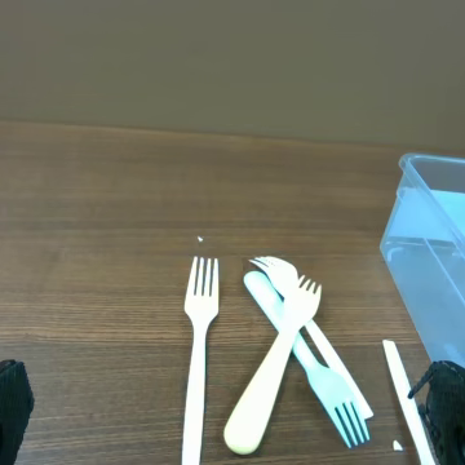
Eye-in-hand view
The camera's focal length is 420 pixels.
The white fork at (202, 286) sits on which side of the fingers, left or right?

Left

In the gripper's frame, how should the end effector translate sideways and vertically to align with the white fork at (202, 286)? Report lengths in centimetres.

Left by 2.4 cm, down by 12.3 cm

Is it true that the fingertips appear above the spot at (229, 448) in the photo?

Yes

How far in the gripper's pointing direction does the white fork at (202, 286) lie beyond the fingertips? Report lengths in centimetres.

22.7 cm

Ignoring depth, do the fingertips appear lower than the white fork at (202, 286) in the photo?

Yes

